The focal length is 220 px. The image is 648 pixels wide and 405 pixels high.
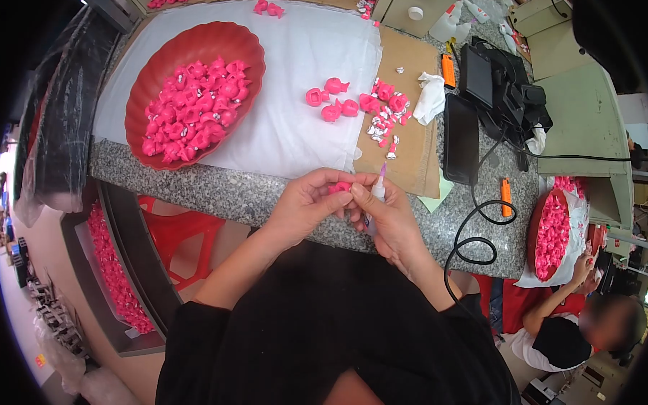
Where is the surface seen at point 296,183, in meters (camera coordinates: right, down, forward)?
(-0.032, -0.022, 0.258)

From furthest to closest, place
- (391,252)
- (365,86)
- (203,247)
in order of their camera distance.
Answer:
1. (203,247)
2. (365,86)
3. (391,252)

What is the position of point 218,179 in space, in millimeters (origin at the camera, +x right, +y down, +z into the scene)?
(-159, -37, 304)

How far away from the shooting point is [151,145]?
0.249m

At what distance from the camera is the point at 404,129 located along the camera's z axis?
313mm

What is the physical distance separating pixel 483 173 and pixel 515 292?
0.559m

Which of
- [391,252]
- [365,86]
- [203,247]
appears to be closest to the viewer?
[391,252]

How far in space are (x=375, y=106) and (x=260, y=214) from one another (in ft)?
0.733

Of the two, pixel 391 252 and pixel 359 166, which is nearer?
pixel 391 252

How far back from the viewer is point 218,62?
26.7 centimetres

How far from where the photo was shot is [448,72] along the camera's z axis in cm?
31.4

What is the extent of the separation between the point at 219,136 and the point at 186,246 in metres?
0.887

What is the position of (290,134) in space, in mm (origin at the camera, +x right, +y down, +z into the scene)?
(-46, -94, 294)

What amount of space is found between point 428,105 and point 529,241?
1.330ft

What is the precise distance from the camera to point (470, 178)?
1.079 feet

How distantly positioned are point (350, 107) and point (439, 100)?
0.531 feet

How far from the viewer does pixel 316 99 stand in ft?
0.937

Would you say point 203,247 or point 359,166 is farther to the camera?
point 203,247

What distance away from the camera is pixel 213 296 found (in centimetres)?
26.4

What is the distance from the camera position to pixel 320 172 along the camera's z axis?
261 mm

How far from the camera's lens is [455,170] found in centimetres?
32.7

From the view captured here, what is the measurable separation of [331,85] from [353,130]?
2.89 inches
